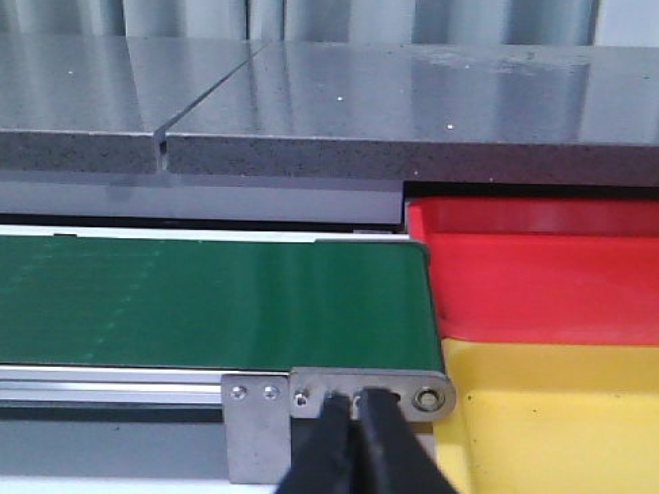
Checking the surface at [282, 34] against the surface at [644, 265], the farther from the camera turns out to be the surface at [282, 34].
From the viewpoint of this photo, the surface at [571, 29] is 118.3 centimetres away.
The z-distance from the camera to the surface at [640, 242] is 61.2 centimetres.
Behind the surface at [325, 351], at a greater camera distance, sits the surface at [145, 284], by 6.6 centimetres.
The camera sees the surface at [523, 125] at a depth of 63.9 centimetres.
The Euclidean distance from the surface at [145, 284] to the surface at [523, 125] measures 40.3 centimetres.
